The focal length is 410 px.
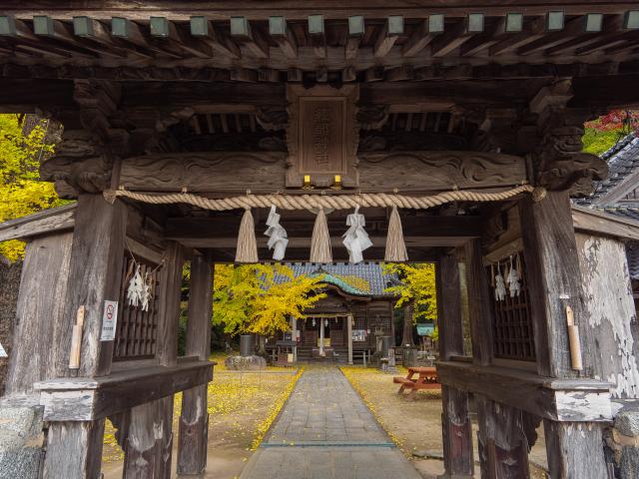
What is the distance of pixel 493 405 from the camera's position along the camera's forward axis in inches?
186

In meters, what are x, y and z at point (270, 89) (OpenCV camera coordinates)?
(-0.44, -1.35, 3.70)

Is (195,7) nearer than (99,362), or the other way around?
(195,7)

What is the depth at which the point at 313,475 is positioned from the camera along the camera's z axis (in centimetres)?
580

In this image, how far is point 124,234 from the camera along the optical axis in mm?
3678

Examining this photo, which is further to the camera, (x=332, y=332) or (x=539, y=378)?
(x=332, y=332)

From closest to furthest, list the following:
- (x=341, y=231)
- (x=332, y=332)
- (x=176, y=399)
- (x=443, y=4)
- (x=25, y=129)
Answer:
(x=443, y=4)
(x=341, y=231)
(x=25, y=129)
(x=176, y=399)
(x=332, y=332)

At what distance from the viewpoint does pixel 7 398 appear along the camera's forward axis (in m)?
3.47

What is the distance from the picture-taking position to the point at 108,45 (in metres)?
2.82

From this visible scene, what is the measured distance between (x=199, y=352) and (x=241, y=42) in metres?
4.89

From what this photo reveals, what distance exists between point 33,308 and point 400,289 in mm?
15299

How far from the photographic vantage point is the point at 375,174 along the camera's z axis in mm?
3623

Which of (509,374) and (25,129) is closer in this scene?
(509,374)

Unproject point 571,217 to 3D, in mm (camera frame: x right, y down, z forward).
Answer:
(2118, -189, 3457)

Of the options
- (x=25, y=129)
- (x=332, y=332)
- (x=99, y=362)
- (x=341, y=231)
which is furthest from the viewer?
(x=332, y=332)

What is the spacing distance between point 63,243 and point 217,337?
27033 millimetres

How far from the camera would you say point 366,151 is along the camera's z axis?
3957 millimetres

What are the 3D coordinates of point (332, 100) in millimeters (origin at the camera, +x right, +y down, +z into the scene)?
(119, -1225, 3619)

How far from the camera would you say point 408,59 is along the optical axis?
3.04 metres

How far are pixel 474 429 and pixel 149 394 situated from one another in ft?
23.5

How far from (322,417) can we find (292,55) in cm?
872

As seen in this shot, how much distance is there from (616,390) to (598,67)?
2793 millimetres

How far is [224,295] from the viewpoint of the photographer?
53.3 feet
